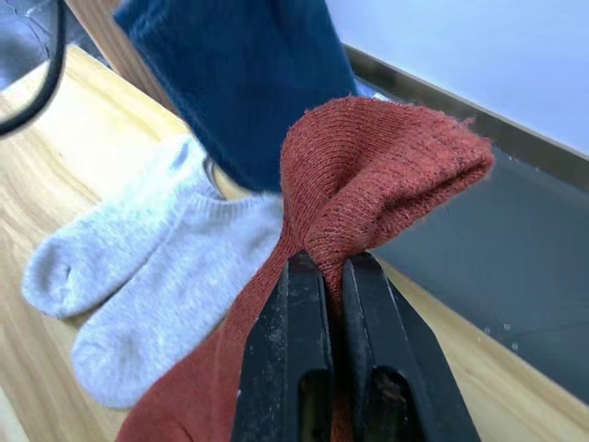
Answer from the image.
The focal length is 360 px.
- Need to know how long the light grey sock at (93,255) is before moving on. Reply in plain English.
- Measured along its longest side, the light grey sock at (93,255) is about 0.159 metres.
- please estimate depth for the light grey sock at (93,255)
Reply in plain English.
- Looking through the camera, the light grey sock at (93,255) is about 0.278 metres away.
